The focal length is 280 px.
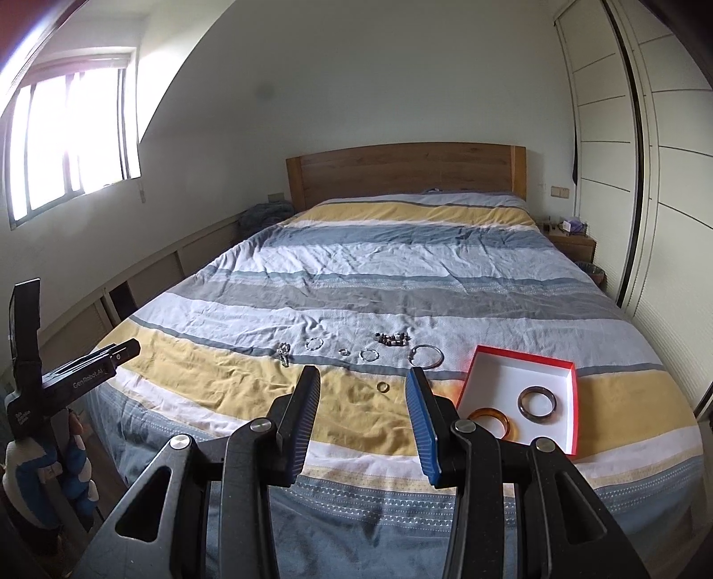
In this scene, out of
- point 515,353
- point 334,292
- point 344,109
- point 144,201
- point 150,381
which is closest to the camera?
point 515,353

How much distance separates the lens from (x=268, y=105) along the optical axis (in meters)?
1.807

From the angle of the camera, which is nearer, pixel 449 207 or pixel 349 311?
pixel 349 311

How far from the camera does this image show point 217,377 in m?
0.530

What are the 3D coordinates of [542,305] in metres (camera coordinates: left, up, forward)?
(-0.481, -0.005, 0.625)

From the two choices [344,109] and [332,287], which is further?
[344,109]

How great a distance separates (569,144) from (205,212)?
2.861 metres

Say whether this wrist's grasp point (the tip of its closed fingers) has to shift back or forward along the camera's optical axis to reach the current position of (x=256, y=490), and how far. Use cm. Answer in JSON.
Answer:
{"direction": "back", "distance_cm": 7.8}

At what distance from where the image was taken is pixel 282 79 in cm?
166.5

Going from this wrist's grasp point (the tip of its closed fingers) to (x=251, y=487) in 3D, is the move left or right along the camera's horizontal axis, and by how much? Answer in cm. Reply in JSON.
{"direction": "left", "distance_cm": 2.8}

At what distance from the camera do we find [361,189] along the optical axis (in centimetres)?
197.8

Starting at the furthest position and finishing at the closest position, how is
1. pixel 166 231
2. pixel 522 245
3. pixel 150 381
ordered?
pixel 166 231
pixel 522 245
pixel 150 381

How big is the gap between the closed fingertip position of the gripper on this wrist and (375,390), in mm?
371

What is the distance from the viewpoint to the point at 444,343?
1.852 ft

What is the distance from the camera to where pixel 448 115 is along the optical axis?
5.217ft

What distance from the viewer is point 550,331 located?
53.0cm

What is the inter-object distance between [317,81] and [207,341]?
2.130 m

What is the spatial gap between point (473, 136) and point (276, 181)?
5.448ft

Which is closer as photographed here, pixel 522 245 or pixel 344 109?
pixel 522 245

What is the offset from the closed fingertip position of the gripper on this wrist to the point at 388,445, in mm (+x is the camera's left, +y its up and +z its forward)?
(-37, -177, 245)

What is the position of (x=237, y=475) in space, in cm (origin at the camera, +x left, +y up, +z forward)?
(3.2, -4.4, 5.5)

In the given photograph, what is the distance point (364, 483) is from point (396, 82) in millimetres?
2272

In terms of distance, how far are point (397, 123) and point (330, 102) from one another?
1.867 feet

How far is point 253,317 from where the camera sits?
2.407 ft

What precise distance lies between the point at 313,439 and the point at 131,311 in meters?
1.603

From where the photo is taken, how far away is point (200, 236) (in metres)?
1.740

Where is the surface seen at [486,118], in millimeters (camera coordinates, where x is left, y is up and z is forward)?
(-906, 1354, 1525)
